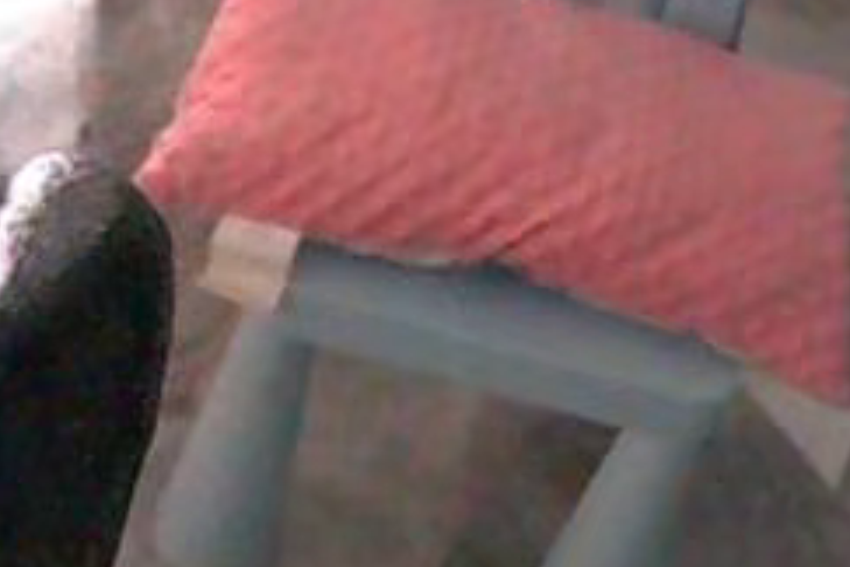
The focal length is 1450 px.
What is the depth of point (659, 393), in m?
0.802
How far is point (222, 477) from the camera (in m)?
0.894
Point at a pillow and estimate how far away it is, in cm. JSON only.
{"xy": [386, 110], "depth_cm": 80.0}
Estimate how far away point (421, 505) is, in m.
1.027
